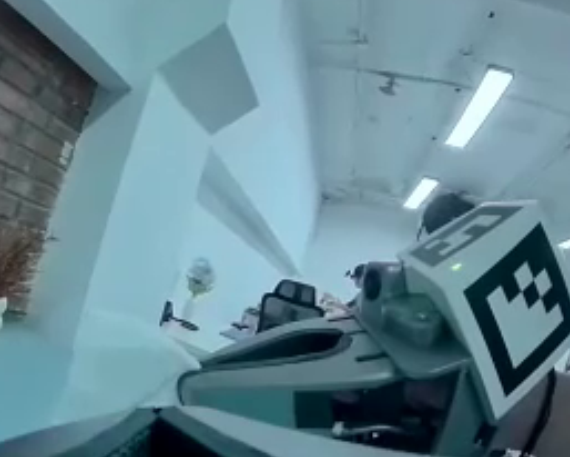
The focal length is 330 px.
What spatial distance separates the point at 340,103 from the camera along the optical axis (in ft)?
11.204

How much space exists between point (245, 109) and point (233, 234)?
1368 mm

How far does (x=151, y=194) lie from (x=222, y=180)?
0.822m

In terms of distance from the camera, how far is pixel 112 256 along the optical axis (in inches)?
29.34

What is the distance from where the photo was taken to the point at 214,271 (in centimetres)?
153.1

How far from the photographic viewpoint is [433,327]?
151mm

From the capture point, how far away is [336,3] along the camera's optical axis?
2281 millimetres

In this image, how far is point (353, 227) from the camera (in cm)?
475.5

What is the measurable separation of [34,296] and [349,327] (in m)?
0.836

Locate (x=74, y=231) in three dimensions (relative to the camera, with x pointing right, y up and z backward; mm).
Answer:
(-512, -4, -716)

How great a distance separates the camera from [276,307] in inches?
110.10

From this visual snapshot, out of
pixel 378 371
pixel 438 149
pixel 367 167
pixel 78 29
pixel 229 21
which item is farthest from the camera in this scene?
pixel 367 167

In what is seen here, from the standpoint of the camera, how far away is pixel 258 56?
106.5cm

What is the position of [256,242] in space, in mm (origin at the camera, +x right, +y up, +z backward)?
(-250, -128, -3050)

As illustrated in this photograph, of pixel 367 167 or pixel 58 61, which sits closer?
pixel 58 61

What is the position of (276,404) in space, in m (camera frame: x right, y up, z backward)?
(0.000, -0.079, -0.144)

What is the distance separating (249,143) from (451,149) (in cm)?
285.1

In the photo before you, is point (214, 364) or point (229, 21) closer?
point (214, 364)

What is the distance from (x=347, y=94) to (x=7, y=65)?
3.113 metres

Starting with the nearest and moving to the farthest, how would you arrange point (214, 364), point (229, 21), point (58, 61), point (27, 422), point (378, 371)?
point (378, 371)
point (214, 364)
point (27, 422)
point (58, 61)
point (229, 21)

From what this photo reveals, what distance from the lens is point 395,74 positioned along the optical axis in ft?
9.510

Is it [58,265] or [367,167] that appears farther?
[367,167]

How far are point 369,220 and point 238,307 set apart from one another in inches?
97.89
